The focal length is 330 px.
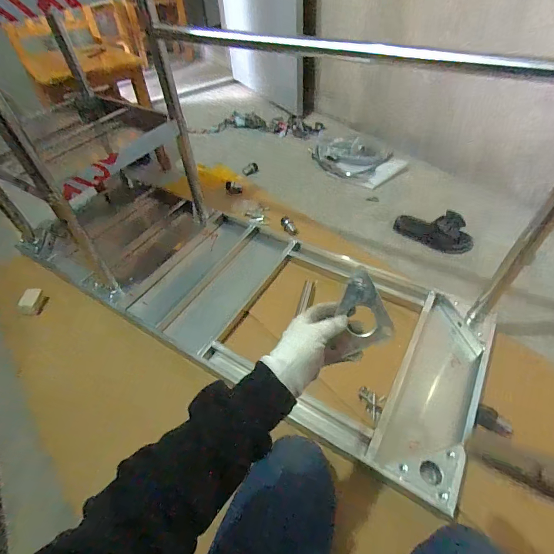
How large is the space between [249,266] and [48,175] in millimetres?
532

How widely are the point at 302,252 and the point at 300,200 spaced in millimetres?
274

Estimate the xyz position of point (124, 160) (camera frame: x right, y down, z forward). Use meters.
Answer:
(-0.553, -0.426, 1.203)

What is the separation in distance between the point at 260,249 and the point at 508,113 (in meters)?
0.94

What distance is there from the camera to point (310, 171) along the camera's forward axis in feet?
4.48

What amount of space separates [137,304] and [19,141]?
0.47m

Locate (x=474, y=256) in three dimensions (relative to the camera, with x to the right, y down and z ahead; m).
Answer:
(0.762, -0.080, 1.267)

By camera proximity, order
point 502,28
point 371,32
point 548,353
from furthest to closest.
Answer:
point 371,32, point 502,28, point 548,353

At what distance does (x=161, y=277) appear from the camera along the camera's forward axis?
990 millimetres

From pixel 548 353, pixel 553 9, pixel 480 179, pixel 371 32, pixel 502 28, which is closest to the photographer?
pixel 548 353

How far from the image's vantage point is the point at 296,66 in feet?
5.30

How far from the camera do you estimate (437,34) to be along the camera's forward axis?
1.21m

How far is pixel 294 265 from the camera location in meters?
1.00

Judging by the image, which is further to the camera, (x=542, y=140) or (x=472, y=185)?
(x=472, y=185)

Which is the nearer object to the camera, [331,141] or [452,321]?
[452,321]

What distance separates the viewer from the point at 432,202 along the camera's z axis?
126.1 cm

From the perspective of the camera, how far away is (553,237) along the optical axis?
3.338ft

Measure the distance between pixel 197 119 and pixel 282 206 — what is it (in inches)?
36.84

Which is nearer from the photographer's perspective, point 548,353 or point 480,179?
point 548,353

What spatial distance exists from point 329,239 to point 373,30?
0.99m

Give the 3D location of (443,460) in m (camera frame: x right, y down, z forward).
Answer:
(0.313, 0.345, 0.620)

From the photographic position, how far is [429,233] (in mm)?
1028

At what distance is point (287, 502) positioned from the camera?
0.53 metres
